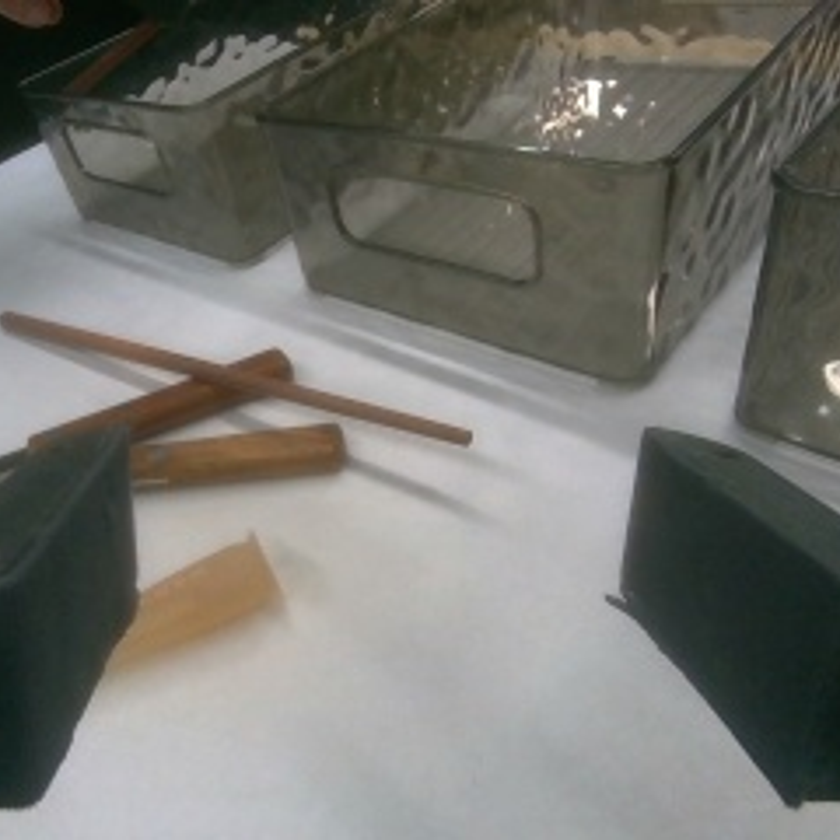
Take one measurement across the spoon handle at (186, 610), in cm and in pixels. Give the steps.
Actual span ≈ 2.0 cm
Opposite edges: (169, 574), (201, 640)
Apparent span = √((201 − 169)² + (640 − 574)²) = 73 px
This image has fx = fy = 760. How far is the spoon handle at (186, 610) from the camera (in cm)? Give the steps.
Distance = focal length × actual span / apparent span = 760 × 2.0 / 73 = 20.8 cm
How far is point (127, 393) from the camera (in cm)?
30.2
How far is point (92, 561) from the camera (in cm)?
8.4
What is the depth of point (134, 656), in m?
0.205
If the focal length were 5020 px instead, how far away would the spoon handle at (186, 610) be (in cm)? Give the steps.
Distance = focal length × actual span / apparent span = 5020 × 2.0 / 73 = 137.5 cm
